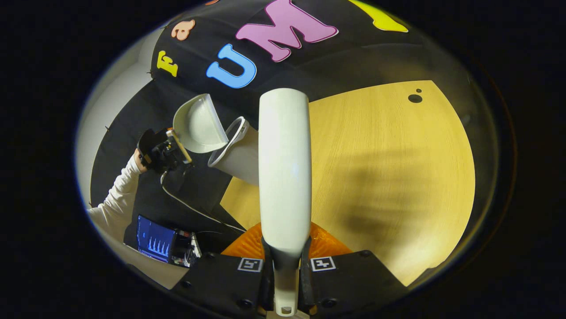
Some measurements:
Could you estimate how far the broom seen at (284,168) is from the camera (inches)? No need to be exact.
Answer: 4in
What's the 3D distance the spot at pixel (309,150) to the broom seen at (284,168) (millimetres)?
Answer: 22mm
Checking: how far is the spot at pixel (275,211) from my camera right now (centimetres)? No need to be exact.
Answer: 9cm
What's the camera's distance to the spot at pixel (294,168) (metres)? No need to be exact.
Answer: 0.09m
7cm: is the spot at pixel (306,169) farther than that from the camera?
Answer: yes
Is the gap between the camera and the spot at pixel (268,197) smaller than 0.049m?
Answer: no
